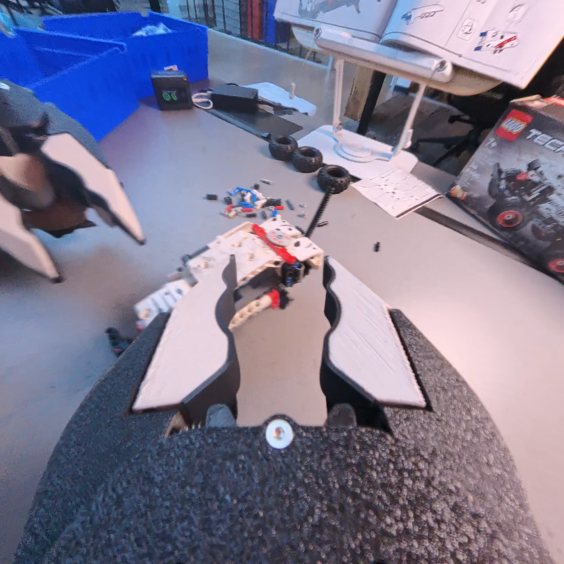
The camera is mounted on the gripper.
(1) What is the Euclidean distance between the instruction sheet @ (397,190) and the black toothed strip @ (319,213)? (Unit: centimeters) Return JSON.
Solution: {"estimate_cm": 16.2}
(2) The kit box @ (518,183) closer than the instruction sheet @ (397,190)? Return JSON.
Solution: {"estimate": true}
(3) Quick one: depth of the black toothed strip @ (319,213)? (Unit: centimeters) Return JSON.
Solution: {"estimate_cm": 36.0}
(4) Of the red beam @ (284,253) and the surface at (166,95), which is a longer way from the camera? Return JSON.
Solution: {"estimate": "surface at (166,95)"}
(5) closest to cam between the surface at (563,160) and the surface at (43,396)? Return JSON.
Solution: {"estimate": "surface at (43,396)"}
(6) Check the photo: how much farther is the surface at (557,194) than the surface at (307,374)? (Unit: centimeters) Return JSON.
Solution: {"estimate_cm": 7.3}
